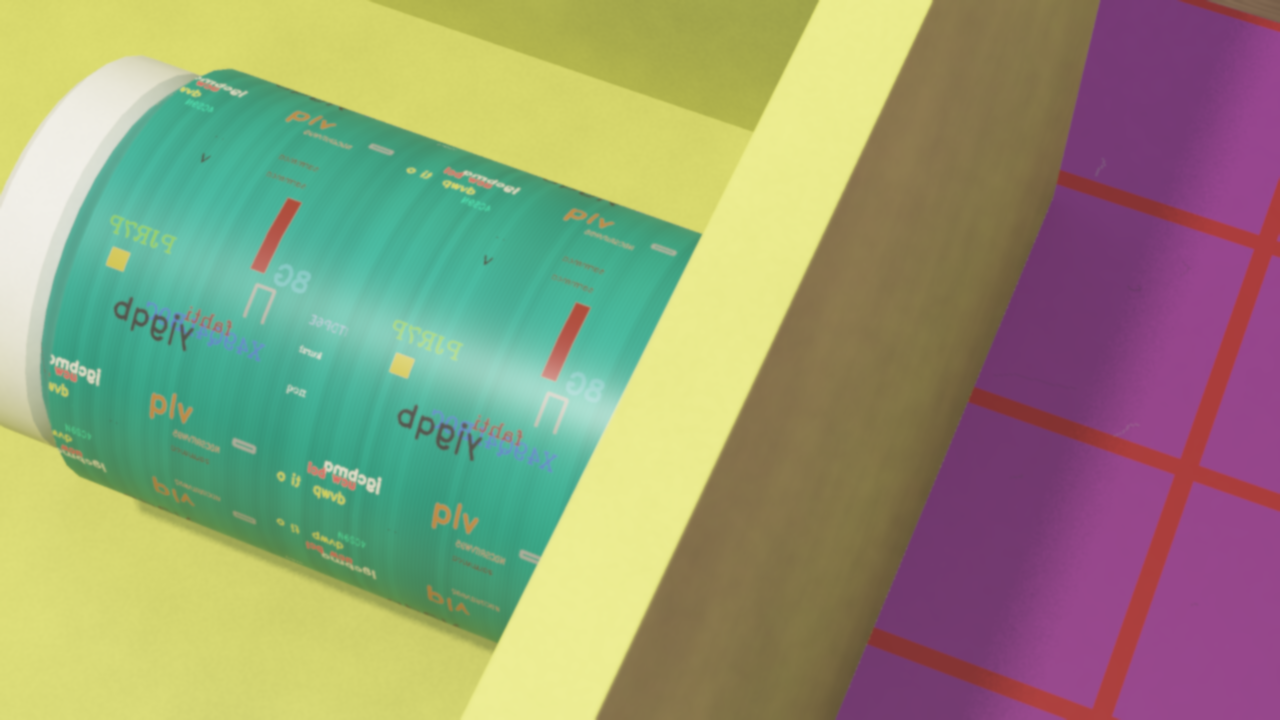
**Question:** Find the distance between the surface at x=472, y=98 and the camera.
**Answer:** Depth: 52.9 cm.

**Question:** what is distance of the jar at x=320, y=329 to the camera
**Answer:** Looks like 40.8 cm.

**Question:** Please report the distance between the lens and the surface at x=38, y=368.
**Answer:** Around 43.1 cm.

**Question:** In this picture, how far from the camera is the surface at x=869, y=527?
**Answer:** Maybe 39.6 cm.

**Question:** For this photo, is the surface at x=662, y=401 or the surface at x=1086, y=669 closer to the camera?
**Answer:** The surface at x=662, y=401 sits closer.

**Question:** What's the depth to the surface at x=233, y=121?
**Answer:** The surface at x=233, y=121 sits about 42.9 cm away.

